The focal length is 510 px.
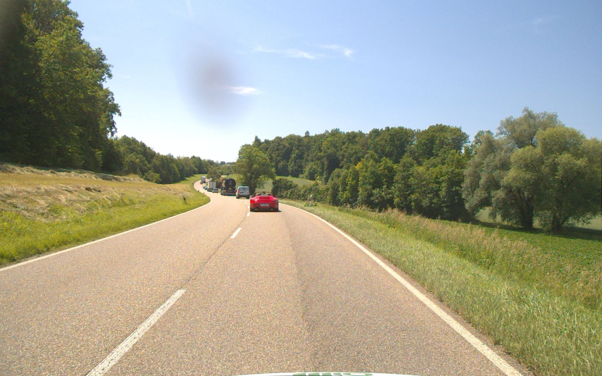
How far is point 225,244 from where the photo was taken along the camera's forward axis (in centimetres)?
1356

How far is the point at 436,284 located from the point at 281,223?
47.6 feet

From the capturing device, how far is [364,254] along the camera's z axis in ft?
38.4

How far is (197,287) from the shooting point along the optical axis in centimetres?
779

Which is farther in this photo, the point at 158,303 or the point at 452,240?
the point at 452,240

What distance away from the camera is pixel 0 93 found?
41235 millimetres

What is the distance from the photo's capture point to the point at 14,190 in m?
18.9

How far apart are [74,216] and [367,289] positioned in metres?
15.8

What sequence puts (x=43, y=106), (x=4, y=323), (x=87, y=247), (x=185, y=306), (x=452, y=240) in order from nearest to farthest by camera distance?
(x=4, y=323) < (x=185, y=306) < (x=87, y=247) < (x=452, y=240) < (x=43, y=106)

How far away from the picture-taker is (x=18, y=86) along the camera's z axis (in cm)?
4638

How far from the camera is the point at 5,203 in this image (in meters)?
17.1

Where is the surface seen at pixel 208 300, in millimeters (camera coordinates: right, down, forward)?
(-1316, 1486, 6824)

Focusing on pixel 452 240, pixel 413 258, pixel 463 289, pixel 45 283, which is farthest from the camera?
pixel 452 240

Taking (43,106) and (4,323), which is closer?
(4,323)

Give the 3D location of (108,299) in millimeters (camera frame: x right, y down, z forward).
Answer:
(-2725, 1503, 6991)

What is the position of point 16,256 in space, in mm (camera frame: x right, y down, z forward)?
(-6182, 1454, 10826)

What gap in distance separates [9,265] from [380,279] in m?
7.47

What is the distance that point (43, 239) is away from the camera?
43.0 feet

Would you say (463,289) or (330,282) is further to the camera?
(330,282)

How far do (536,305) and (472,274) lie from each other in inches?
81.8

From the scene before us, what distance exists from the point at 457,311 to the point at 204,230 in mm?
12929

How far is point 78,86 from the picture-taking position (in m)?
46.5

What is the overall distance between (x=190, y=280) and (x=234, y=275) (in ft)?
2.56
